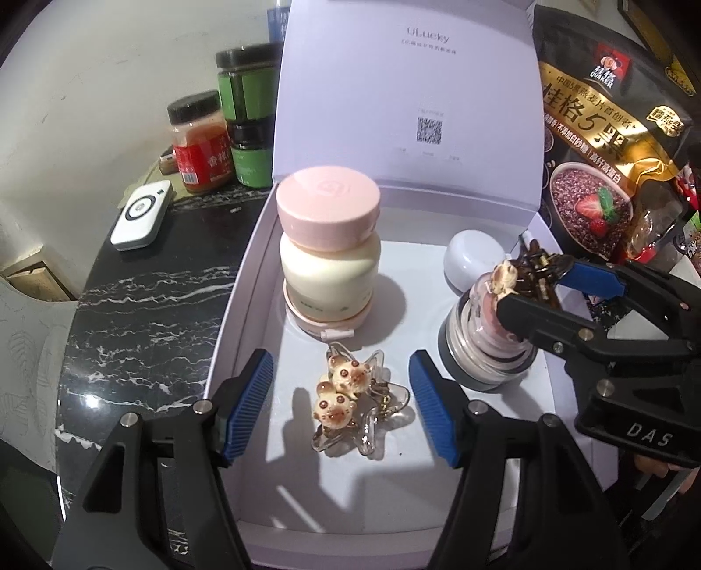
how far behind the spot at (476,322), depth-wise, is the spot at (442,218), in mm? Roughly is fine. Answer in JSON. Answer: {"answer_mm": 63}
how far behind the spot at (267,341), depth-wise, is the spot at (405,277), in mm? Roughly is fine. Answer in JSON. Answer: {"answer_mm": 36}
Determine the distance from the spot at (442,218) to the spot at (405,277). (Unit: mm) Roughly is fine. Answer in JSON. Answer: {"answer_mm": 58}
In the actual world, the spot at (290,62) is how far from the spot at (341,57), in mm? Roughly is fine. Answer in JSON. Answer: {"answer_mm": 38}
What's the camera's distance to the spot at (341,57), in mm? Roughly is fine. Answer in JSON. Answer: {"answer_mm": 149}
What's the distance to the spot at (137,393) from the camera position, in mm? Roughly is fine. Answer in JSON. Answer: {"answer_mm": 140}
